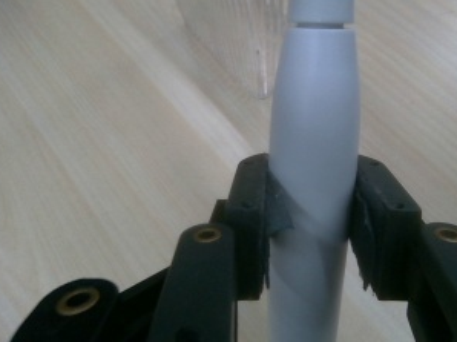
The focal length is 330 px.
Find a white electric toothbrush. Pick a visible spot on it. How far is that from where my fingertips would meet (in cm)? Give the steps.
Where the fingertips would meet: at (303, 177), depth ≈ 11.2 cm
White electric toothbrush: at (315, 121), depth ≈ 8.0 cm
Forward = object depth - fingertip depth = 8.0 - 11.2 = -3.2 cm
Right of the fingertips ≈ 0.0 cm
Down from the fingertips ≈ -1.5 cm
Straight-line distance = sqrt(forward^2 + right^2 + down^2) = sqrt((-3.2)^2 + 0.0^2 + (-1.5)^2) = 3.5 cm
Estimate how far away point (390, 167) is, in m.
0.220
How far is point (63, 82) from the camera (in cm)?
24.5
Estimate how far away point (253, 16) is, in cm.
16.9
